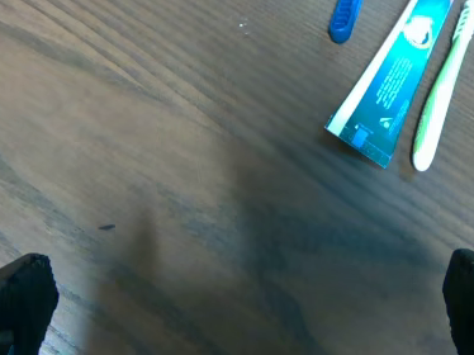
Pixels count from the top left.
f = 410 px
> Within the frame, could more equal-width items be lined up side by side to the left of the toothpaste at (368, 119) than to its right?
yes
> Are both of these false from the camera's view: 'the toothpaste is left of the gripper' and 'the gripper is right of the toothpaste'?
yes
